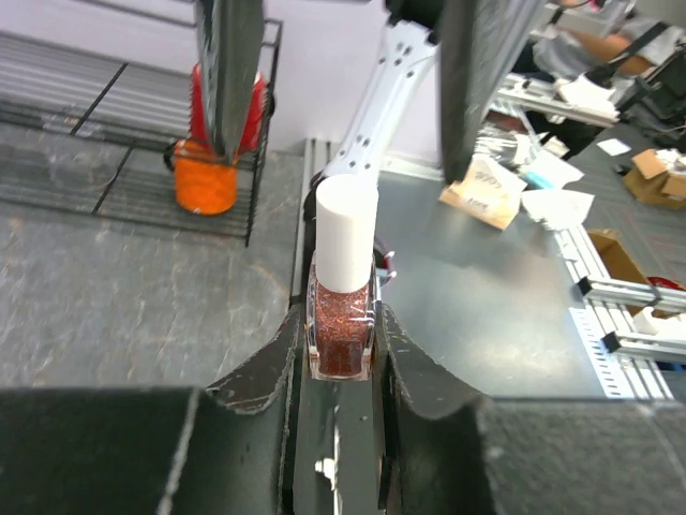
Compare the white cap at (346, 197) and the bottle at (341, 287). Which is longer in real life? The bottle
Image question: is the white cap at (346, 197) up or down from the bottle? Up
